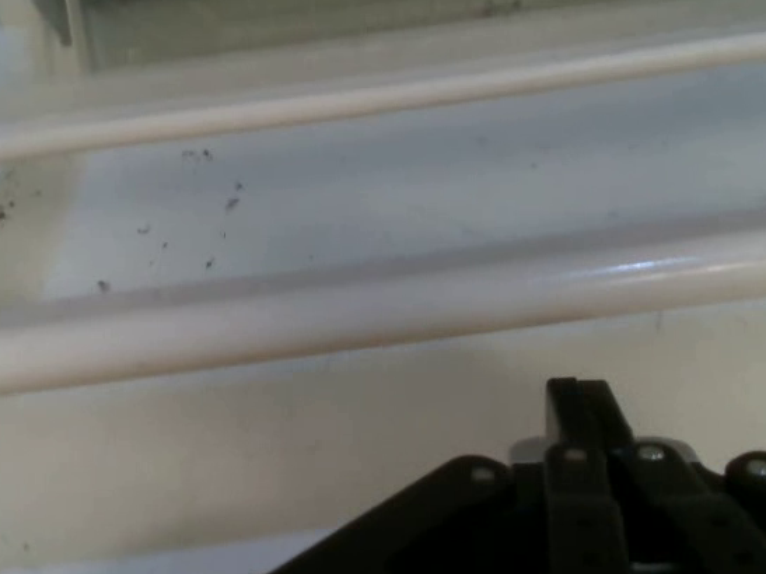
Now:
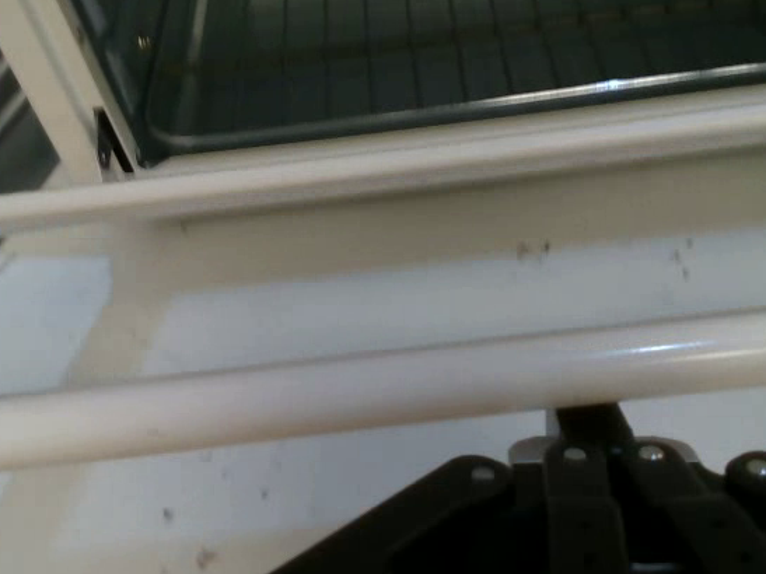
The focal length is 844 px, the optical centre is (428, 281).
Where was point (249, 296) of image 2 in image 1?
[188, 68]
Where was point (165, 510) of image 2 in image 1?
[104, 284]
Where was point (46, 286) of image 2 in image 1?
out of view
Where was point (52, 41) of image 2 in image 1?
out of view
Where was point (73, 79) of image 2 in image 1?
out of view
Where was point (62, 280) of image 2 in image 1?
out of view
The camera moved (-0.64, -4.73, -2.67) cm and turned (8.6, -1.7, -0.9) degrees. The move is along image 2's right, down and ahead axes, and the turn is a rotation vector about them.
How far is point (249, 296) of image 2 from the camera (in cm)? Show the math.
Same point in image 1: (188, 68)
Lens distortion: small
Without the rotation = (188, 68) rotated by (-8.6, 1.7, 0.9) degrees = (223, 197)
Shift in y = 197 - 296 = -99 px
Pixels from centre = 197 - 281 = -84 px
Depth = (focal length × move down - pixels from centre × move ahead) / shift = (844 × (-4.73) - (-84) × (-2.67)) / (-99) = (-3992.12 - 224.28) / (-99) = -4216.4 / (-99) = 42.6 cm
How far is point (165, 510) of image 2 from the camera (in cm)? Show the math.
Same point in image 1: (104, 284)
Lens distortion: small
Without the rotation = (104, 284) rotated by (-8.6, 1.7, 0.9) degrees = (128, 406)
Shift in y = 406 - 510 = -104 px
Pixels from centre = 406 - 281 = 125 px
Depth = (focal length × move down - pixels from centre × move ahead) / shift = (844 × (-4.73) - 125 × (-2.67)) / (-104) = (-3992.12 - (-333.75)) / (-104) = -3658.37 / (-104) = 35.2 cm
